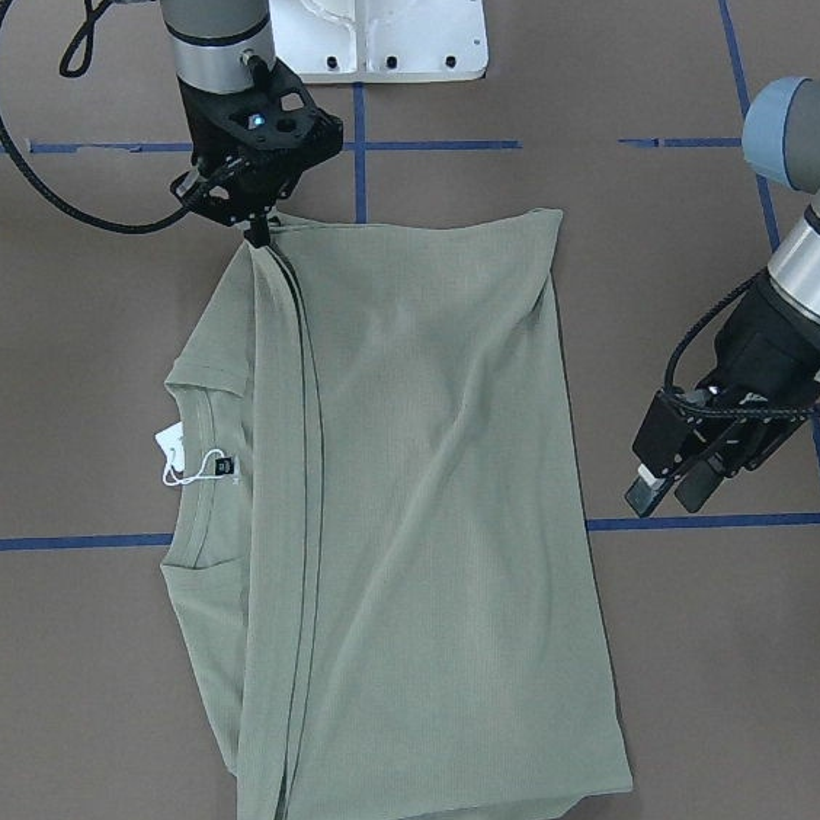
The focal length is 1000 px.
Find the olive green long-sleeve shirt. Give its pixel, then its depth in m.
(381, 566), 0.806 m
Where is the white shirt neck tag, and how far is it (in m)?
(170, 442), 0.852 m
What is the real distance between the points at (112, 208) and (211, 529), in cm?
34.4
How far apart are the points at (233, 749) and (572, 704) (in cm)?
25.7
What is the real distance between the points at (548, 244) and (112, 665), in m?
0.523
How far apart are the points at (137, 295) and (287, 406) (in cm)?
18.3
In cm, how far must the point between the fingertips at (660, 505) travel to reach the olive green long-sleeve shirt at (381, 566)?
23.1
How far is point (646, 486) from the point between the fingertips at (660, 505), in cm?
4.4
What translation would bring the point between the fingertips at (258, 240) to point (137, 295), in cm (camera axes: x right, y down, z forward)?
-11.3, 4.8, 1.5
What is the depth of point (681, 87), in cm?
105.5
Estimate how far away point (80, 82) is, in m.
1.010
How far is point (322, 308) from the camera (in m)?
0.907
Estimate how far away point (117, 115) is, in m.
1.006
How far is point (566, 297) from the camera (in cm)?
93.2
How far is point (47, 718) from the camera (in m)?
0.761
